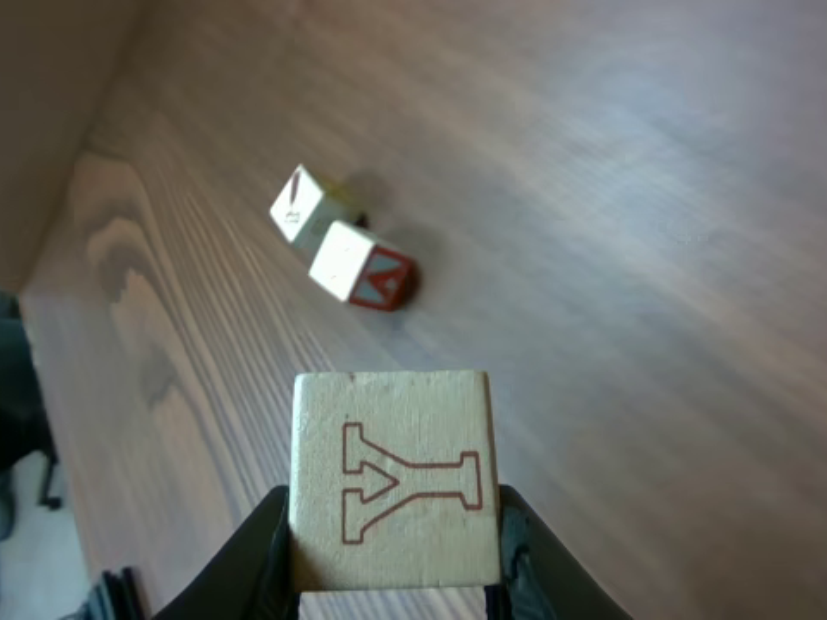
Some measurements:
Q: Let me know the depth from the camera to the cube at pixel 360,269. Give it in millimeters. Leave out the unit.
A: 243
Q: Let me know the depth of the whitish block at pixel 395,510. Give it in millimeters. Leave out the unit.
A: 81
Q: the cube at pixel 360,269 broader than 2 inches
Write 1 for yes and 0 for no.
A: 0
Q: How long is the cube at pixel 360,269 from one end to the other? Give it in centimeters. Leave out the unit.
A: 4.4
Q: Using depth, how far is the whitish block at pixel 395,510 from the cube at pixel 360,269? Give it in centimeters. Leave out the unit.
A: 16.9
